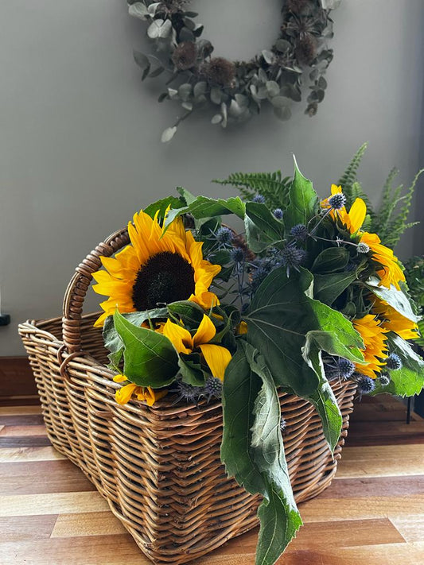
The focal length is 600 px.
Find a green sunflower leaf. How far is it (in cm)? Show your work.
Pixel: (146, 354)
Edge pixels: (114, 313), (168, 384)
Size in pixels = sqrt((168 - 114)^2 + (384 - 313)^2) = 89 px
Real size: about 9.2 cm
Distance = focal length * real size / size in pixels = 600 * 9.2 / 89 = 62.0 cm
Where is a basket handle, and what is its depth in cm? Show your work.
Pixel: (83, 288)
Edge pixels: (64, 348), (126, 227)
Size in pixels = sqrt((126 - 64)^2 + (348 - 227)^2) = 136 px
Real size: about 17.9 cm
Distance = focal length * real size / size in pixels = 600 * 17.9 / 136 = 79.0 cm
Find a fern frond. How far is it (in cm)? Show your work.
Pixel: (261, 186)
Edge pixels: (212, 180), (288, 191)
Size in pixels = sqrt((288 - 212)^2 + (191 - 180)^2) = 77 px
Real size: about 13.0 cm
Distance = focal length * real size / size in pixels = 600 * 13.0 / 77 = 101.3 cm
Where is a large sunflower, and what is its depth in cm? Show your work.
Pixel: (155, 269)
Edge pixels: (93, 287), (217, 265)
Size in pixels = sqrt((217 - 93)^2 + (287 - 265)^2) = 126 px
Real size: about 15.4 cm
Distance = focal length * real size / size in pixels = 600 * 15.4 / 126 = 73.3 cm
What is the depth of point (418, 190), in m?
1.25
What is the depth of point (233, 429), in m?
0.63
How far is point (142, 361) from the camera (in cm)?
62.6
